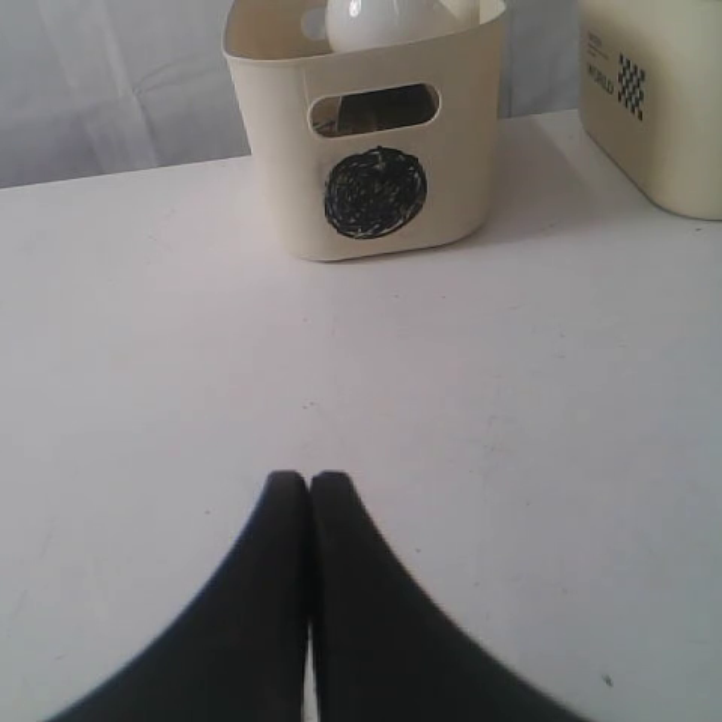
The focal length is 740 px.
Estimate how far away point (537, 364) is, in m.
0.40
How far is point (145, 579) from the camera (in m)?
0.31
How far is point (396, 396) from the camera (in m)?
0.39
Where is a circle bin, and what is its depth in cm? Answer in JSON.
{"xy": [372, 142], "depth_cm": 45.0}
